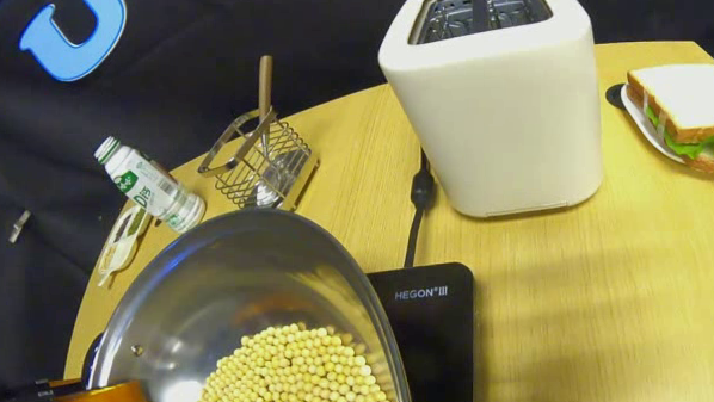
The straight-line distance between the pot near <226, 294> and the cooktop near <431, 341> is 15 cm.
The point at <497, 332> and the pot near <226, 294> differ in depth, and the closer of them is the point at <497, 332>.
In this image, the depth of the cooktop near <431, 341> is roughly 19 cm.
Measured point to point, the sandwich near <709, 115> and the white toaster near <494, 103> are 18 cm apart.
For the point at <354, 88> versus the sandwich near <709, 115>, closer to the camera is the sandwich near <709, 115>.
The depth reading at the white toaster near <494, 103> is 19 cm.
